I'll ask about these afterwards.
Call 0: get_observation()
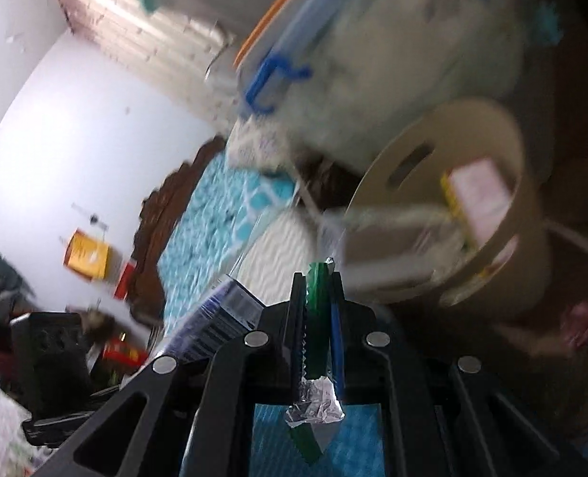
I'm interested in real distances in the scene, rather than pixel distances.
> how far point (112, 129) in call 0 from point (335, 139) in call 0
about 254 centimeters
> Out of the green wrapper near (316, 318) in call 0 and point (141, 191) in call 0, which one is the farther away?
point (141, 191) in call 0
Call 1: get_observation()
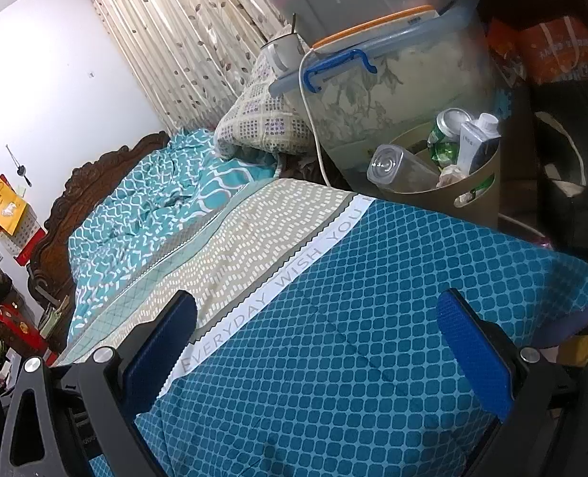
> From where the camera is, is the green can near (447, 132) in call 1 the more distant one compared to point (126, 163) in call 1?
no
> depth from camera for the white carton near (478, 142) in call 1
about 31 centimeters
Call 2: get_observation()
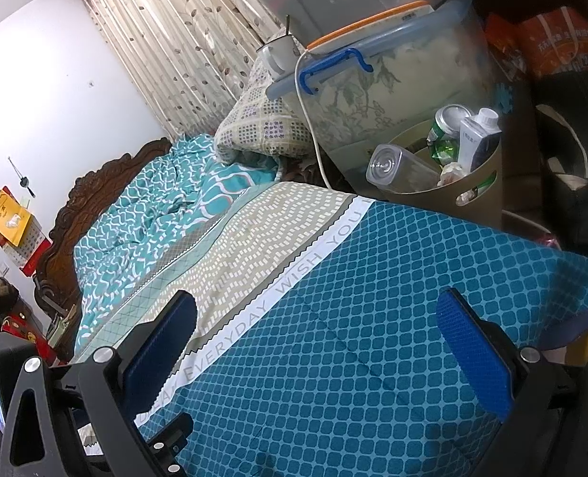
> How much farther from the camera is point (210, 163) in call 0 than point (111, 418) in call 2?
233 centimeters
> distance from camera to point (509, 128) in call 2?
about 60 centimeters
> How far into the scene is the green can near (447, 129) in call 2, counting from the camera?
about 36 centimeters
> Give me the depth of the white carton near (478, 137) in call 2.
about 30 centimeters
